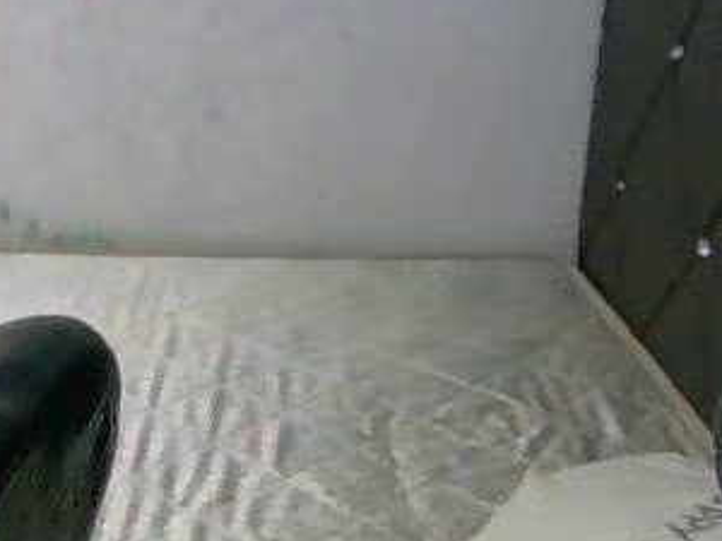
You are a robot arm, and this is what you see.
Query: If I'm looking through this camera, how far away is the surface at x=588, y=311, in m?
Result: 1.243 m
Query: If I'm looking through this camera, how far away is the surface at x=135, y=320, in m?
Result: 1.177 m
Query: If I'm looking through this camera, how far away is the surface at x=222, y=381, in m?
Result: 1.040 m
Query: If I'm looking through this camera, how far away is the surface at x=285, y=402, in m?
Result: 0.998 m
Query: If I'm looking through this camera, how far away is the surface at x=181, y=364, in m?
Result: 1.074 m
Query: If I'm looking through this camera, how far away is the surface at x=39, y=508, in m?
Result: 0.079 m
